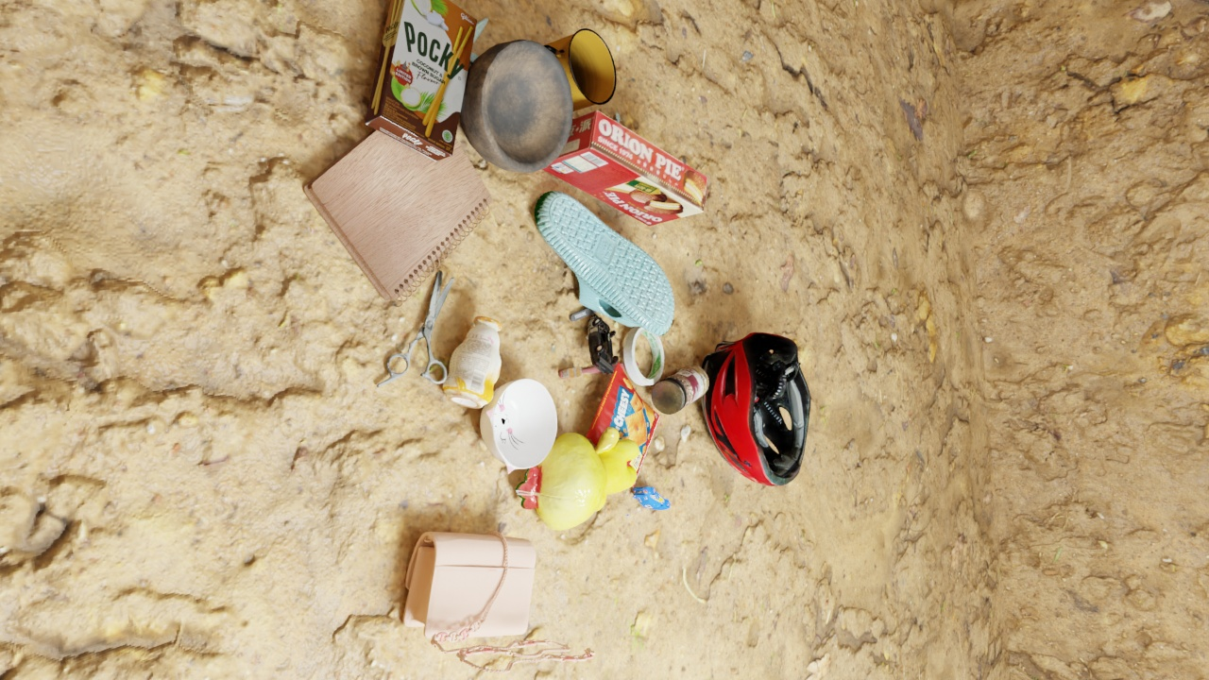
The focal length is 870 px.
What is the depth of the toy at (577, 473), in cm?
118.4
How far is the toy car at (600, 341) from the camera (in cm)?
125.3
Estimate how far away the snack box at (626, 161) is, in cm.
124.7
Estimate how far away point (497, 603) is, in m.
0.941
